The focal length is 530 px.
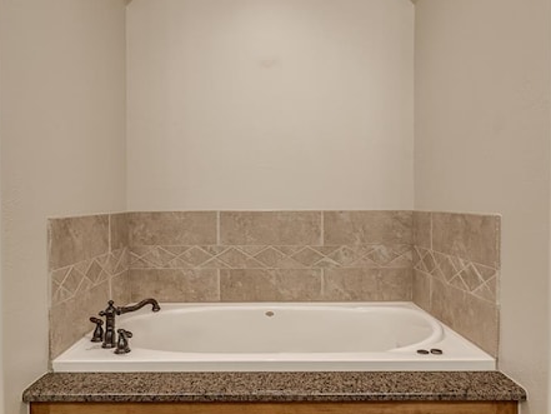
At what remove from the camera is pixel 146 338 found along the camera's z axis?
2.43m

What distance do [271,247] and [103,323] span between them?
94cm

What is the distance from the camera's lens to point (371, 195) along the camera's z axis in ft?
8.92

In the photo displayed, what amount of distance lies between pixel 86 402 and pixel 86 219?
2.51 ft

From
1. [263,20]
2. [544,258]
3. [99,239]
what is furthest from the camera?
[263,20]

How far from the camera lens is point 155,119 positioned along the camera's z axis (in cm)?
269

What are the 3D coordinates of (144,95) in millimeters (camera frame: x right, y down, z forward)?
(-665, -563, 2693)

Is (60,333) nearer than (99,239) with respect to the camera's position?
Yes

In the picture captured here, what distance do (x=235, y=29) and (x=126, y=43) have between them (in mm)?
554

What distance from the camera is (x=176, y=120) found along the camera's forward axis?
8.85ft

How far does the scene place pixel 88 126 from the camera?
2.16 m

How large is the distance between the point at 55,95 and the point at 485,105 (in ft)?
4.97

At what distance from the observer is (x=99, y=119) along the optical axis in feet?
7.53

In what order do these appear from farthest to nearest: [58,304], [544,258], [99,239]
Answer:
[99,239], [58,304], [544,258]

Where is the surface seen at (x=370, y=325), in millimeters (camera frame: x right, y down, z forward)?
(461, 577, 2585)

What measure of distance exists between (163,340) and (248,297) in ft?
1.57

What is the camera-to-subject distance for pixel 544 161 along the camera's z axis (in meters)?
1.51

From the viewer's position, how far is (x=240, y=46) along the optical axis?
2693 millimetres

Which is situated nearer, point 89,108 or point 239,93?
point 89,108

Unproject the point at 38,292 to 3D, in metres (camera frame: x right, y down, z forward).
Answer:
(-0.77, 0.28, 1.72)

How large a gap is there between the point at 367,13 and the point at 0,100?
6.12 ft

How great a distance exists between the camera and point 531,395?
157cm

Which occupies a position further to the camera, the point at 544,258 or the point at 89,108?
the point at 89,108
